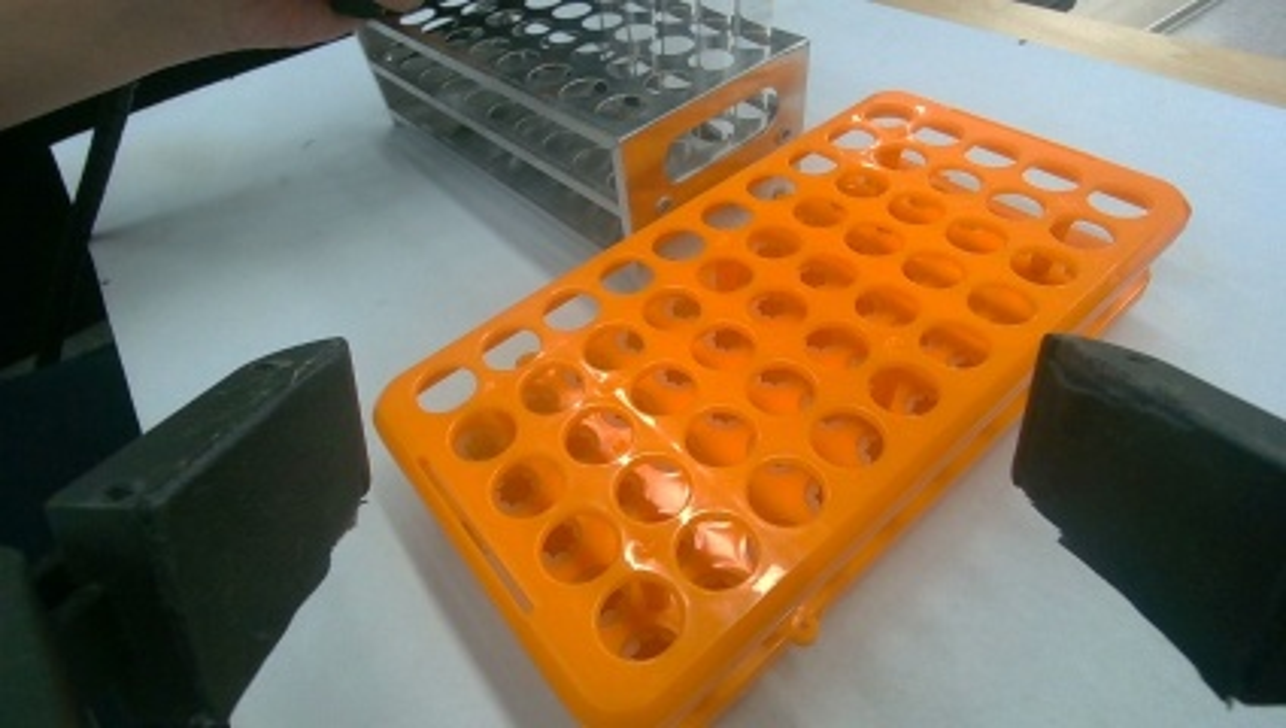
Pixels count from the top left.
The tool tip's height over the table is 9.9 centimetres.
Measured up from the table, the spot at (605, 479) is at 4.8 centimetres.
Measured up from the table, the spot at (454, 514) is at 4.7 centimetres.
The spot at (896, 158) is 4.4 centimetres above the table.
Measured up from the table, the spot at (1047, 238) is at 4.8 centimetres.
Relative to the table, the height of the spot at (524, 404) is 4.7 centimetres.
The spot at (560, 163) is 4.4 centimetres above the table.
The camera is 18.8 centimetres above the table.
